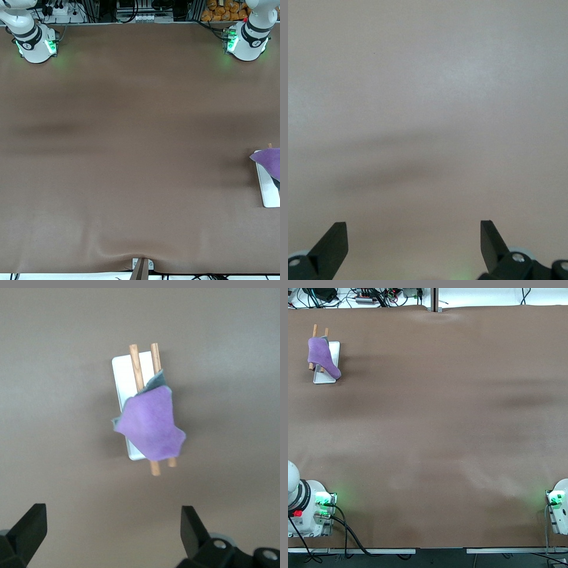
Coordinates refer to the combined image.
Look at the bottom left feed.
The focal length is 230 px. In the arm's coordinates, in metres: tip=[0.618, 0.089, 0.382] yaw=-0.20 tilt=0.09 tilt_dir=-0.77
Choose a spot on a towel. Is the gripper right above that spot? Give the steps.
Towel: pixel (151, 423)
Where the gripper would land: (112, 436)
Error right in the picture ≈ 0.071 m
Error up in the picture ≈ 0.040 m
Picture right, in the arm's axes = (cos(yaw), sin(yaw)) = (cos(-0.20), sin(-0.20)) = (0.980, -0.199)
Picture up, in the arm's axes = (-sin(yaw), cos(yaw)) = (0.199, 0.980)
Move = error right × picture right + error up × picture up = 0.071 × (0.980, -0.199) + 0.040 × (0.199, 0.980) = (0.078, 0.025) m
New position = tip + move = (0.618, 0.089) + (0.078, 0.025) = (0.696, 0.114) m
Distance to move = √(0.078² + 0.025²) = 0.082 m
Lined up (within 0.02 m)? 0.082 ≥ 0.02, so no
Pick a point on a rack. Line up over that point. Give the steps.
Rack: pixel (122, 376)
Where the gripper would land: (112, 436)
Error right in the picture ≈ 0.027 m
Error up in the picture ≈ 0.137 m
Picture right, in the arm's axes = (cos(yaw), sin(yaw)) = (cos(-0.20), sin(-0.20)) = (0.980, -0.199)
Picture up, in the arm's axes = (-sin(yaw), cos(yaw)) = (0.199, 0.980)
Move = error right × picture right + error up × picture up = 0.027 × (0.980, -0.199) + 0.137 × (0.199, 0.980) = (0.054, 0.129) m
New position = tip + move = (0.618, 0.089) + (0.054, 0.129) = (0.672, 0.218) m
Distance to move = √(0.054² + 0.129²) = 0.140 m
Lined up before moving (within 0.02 m)? 0.140 ≥ 0.02, so no
